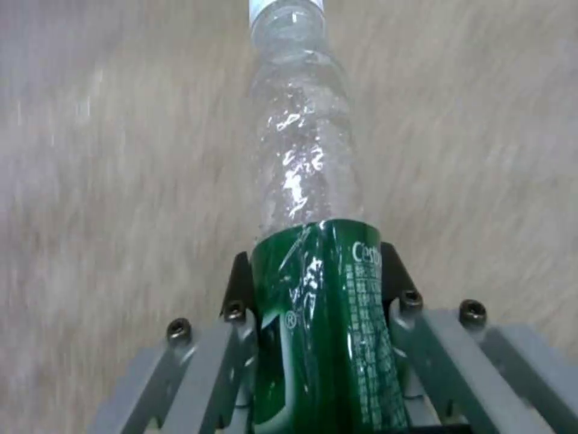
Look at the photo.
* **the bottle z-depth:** 10 centimetres
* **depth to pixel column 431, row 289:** 15 centimetres
